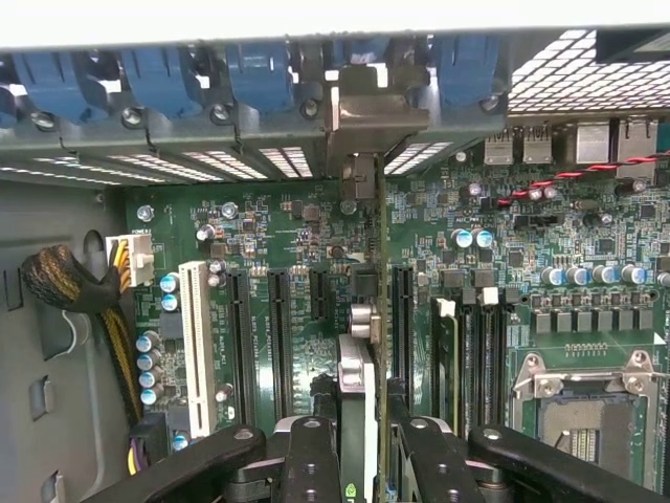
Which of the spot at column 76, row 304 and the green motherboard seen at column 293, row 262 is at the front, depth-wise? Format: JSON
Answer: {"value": "spot at column 76, row 304"}
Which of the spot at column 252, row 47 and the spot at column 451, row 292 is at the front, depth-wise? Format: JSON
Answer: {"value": "spot at column 252, row 47"}
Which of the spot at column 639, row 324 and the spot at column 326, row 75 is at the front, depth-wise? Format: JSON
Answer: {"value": "spot at column 326, row 75"}
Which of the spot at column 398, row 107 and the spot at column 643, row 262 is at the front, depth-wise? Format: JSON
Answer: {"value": "spot at column 398, row 107"}
